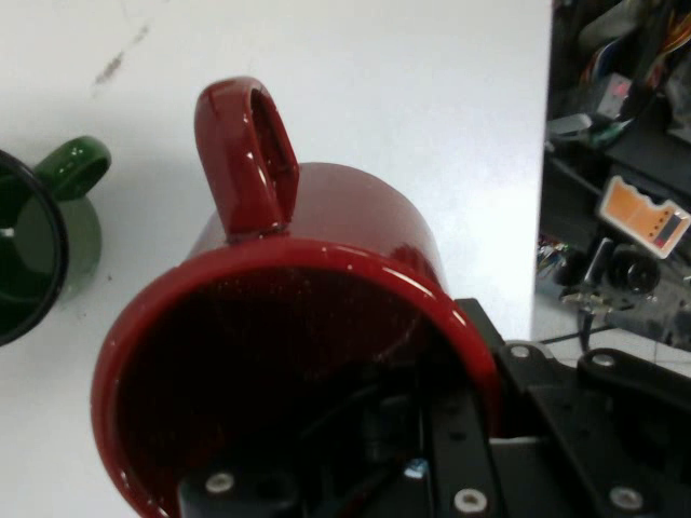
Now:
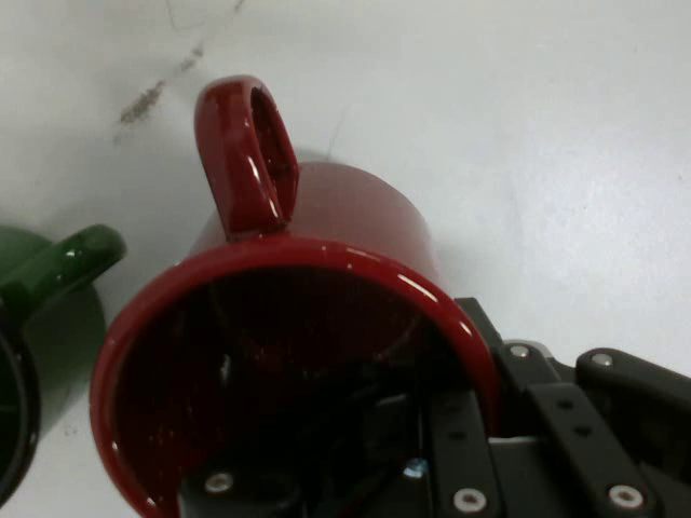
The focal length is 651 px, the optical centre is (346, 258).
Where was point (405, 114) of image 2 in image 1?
[295, 58]
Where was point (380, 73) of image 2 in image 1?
[274, 31]
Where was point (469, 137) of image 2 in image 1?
[342, 69]
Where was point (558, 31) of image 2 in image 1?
out of view
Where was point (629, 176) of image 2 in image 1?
[455, 85]
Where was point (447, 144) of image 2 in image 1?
[327, 75]
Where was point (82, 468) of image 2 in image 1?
[91, 346]
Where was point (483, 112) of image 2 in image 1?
[348, 51]
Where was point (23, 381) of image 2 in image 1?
[56, 219]
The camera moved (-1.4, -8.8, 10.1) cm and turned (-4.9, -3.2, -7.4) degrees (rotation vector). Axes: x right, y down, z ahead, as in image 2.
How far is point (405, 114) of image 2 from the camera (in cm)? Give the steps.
In image 1: (295, 58)
Lens distortion: small
Corrected for the turn = (295, 58) rotated by (4.9, 3.2, 7.4) degrees = (361, -7)
Disparity in y = -7 - 114 = -121 px
Pixels from centre = -7 - 258 = -265 px
Depth = (focal length * move down - pixels from centre * move ahead) / disparity = (651 * (-8.8) - (-265) * 10.1) / (-121) = (-5728.8 - (-2676.5)) / (-121) = -3052.3 / (-121) = 25.2 cm
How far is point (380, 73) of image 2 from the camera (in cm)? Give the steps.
In image 1: (274, 31)
Lens distortion: small
Corrected for the turn = (274, 31) rotated by (4.9, 3.2, 7.4) degrees = (343, -38)
Disparity in y = -38 - 73 = -111 px
Pixels from centre = -38 - 258 = -296 px
Depth = (focal length * move down - pixels from centre * move ahead) / disparity = (651 * (-8.8) - (-296) * 10.1) / (-111) = (-5728.8 - (-2989.6)) / (-111) = -2739.2 / (-111) = 24.7 cm
